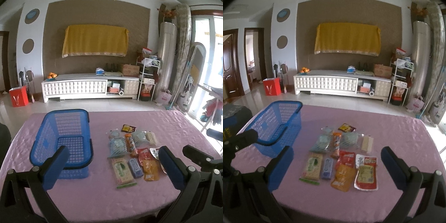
The z-distance from the camera to the orange pouch at (342, 177) is 11.2 inches.
Comparing how far the green-and-cream biscuit pack at (312, 165) and the spot at (357, 122) are from the camera, the nearer is the green-and-cream biscuit pack at (312, 165).
Measured from the camera, the small blue pack at (327, 165) is 12.2 inches away.
Looking through the camera, the spot at (258, 139) is about 9.8 inches away.
The spot at (373, 43) is at a depth of 57.8 inches.
The photo places the spot at (339, 175) at a depth of 11.4 inches.
The distance from the camera to the spot at (359, 116) is 23.1 inches.
